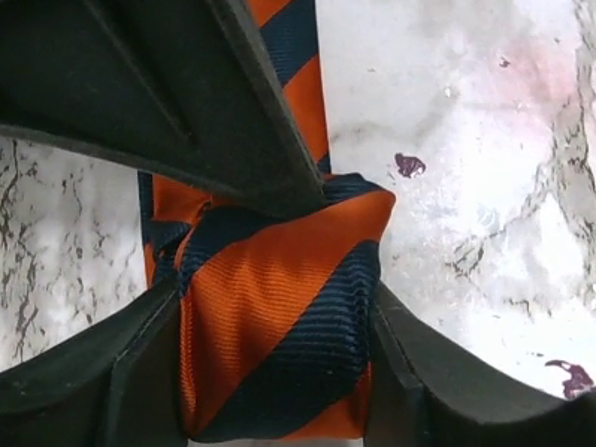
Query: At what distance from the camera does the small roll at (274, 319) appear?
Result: Around 128 mm.
